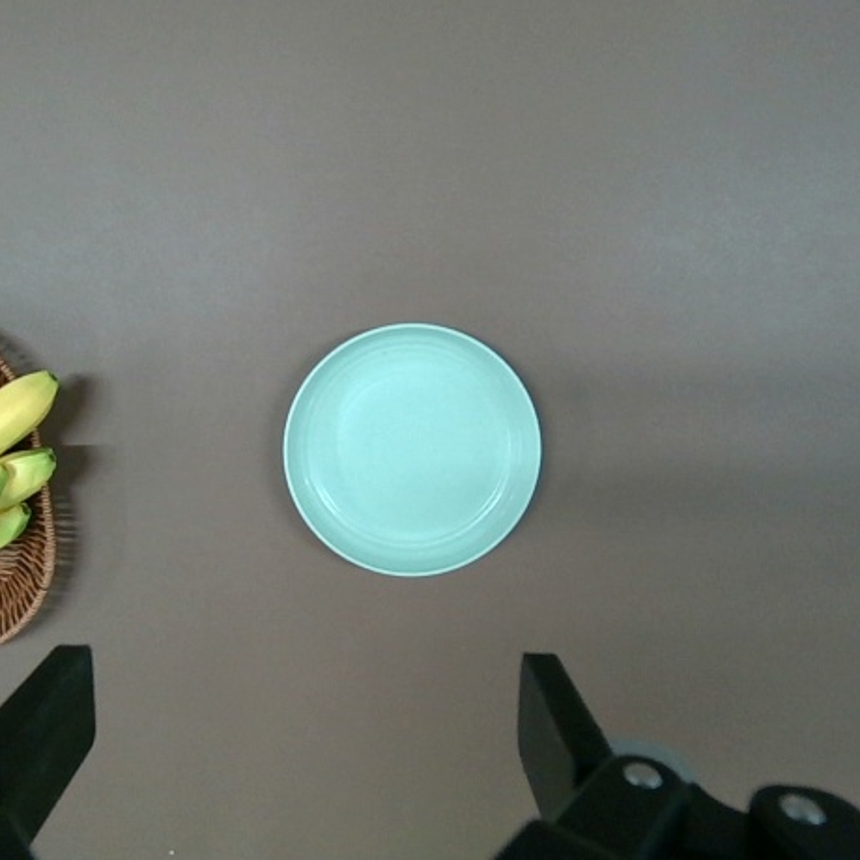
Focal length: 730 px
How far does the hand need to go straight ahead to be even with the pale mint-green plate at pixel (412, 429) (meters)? The fingertips would draw even with the pale mint-green plate at pixel (412, 429) after a forward move of 0.42 meters.
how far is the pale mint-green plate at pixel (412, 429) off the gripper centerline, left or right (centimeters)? The lateral offset of the pale mint-green plate at pixel (412, 429) from the gripper fingertips is 6 centimeters right.
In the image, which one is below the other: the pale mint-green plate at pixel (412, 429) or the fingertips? The fingertips appear below the pale mint-green plate at pixel (412, 429) in the image.
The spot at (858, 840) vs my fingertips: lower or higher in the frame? The spot at (858, 840) is lower in the frame.
